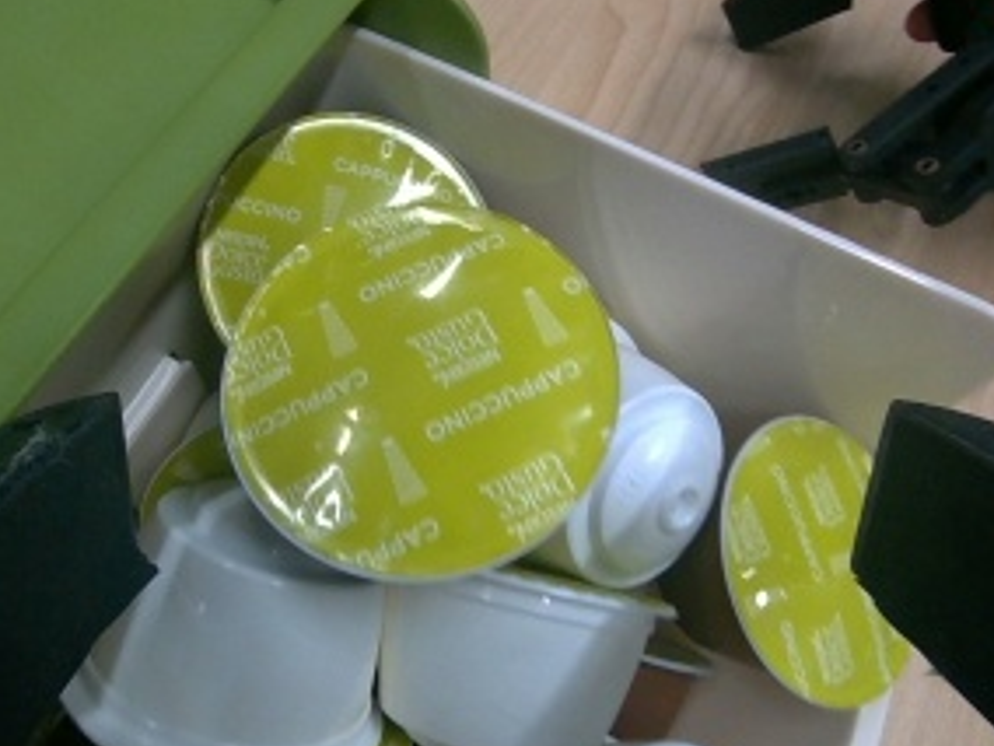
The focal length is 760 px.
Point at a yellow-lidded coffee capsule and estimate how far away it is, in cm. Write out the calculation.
Location: (344, 162)
Endpoints: (200, 261), (429, 140)
Apparent span = √((429 − 200)² + (261 − 140)²) = 259 px
Physical span ≈ 4.6 cm
Depth = focal length × physical span / apparent span = 760 × 4.6 / 259 = 13.5 cm
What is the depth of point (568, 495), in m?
0.095
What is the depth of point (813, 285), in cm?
12.5
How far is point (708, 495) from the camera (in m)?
0.131
